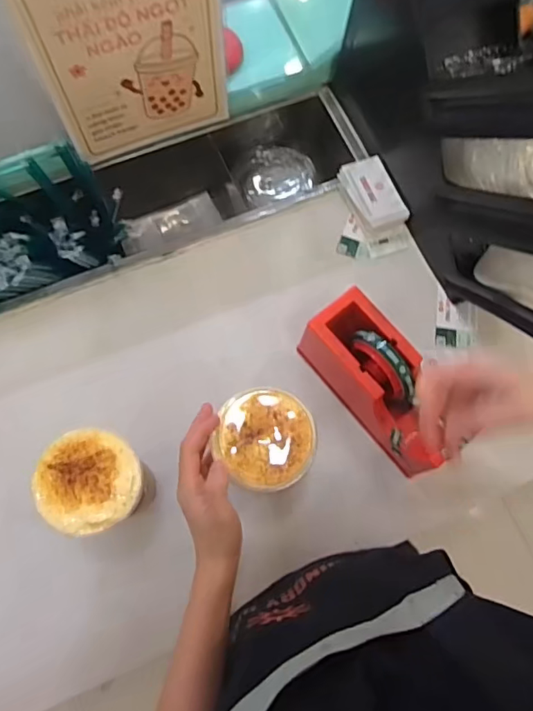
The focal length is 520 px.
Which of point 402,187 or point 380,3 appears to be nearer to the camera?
point 380,3

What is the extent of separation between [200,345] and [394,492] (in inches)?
11.52

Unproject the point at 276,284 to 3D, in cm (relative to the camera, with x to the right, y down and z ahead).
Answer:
(1.3, -9.2, 68.1)

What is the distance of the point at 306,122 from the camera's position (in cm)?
84.8

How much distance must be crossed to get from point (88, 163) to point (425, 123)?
0.413 meters

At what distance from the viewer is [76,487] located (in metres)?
0.450

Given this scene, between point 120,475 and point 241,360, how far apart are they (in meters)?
0.236

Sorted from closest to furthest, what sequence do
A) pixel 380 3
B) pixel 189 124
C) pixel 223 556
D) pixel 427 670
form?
pixel 427 670, pixel 223 556, pixel 380 3, pixel 189 124

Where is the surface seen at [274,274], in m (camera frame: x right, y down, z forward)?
(0.010, -0.106, 0.684)

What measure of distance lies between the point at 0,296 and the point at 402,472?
521 millimetres

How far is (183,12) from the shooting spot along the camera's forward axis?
1.841ft

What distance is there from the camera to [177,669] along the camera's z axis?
41.2 cm

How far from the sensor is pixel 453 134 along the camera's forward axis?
0.556 m

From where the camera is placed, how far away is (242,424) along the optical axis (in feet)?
1.515

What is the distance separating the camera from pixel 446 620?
0.943 ft

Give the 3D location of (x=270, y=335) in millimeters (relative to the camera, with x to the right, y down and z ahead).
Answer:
(6, -25, 652)

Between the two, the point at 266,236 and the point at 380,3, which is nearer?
the point at 380,3

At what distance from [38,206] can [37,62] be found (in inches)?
7.89

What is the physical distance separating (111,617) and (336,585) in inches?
10.42

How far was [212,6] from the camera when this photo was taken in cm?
57.0

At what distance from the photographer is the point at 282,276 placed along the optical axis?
68.4cm

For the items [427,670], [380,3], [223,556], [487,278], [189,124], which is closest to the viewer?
[427,670]

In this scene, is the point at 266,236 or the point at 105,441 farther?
the point at 266,236
